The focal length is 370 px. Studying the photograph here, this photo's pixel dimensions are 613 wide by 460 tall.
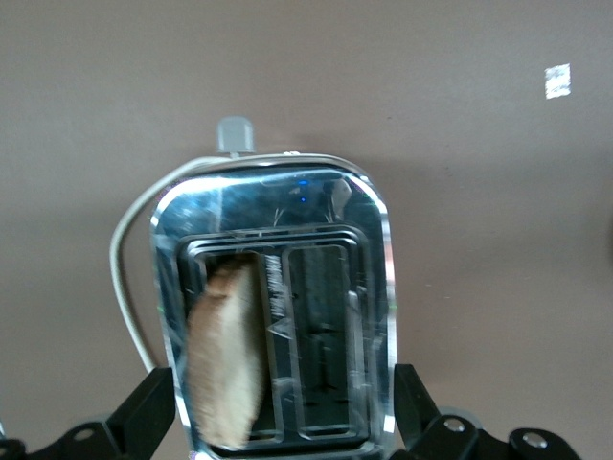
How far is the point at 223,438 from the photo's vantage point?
0.686 feet

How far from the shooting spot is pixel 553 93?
38.2cm

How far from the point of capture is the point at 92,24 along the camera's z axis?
14.29 inches

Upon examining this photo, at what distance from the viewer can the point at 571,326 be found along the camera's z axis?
0.440 metres

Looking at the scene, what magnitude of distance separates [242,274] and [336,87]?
0.232 meters

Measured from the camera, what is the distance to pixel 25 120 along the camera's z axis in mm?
382

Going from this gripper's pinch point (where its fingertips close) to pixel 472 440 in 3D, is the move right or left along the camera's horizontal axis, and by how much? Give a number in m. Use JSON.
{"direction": "right", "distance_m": 0.054}

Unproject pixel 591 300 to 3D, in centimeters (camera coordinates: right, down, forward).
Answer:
(33.2, 7.8, 43.3)

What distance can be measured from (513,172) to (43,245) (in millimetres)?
525

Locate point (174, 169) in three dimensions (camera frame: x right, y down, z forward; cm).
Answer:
(-14.3, -6.9, 39.4)

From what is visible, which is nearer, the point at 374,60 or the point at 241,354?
the point at 241,354

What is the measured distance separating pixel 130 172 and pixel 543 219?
1.494ft

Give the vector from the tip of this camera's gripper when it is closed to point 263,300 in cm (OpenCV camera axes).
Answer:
(-1.9, -2.0, 7.1)

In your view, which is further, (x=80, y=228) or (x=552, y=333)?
(x=552, y=333)

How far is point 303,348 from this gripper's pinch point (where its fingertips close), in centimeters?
8.6

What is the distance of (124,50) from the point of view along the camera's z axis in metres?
0.369

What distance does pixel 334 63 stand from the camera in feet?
1.226

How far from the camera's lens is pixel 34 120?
382mm

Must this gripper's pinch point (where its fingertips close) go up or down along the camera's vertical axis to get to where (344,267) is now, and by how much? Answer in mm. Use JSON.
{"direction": "up", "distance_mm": 41}

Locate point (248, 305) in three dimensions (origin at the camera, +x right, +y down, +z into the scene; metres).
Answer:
(-0.041, 0.048, 0.250)

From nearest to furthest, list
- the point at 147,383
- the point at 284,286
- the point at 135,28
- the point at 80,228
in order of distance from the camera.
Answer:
the point at 147,383 < the point at 284,286 < the point at 135,28 < the point at 80,228

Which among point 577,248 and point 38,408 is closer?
point 577,248

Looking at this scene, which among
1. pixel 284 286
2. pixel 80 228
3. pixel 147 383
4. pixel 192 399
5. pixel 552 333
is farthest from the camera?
pixel 552 333

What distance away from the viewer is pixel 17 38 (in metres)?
0.365

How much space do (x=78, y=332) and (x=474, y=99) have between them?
1.689 feet

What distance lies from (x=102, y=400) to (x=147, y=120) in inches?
13.46

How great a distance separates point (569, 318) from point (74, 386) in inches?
23.76
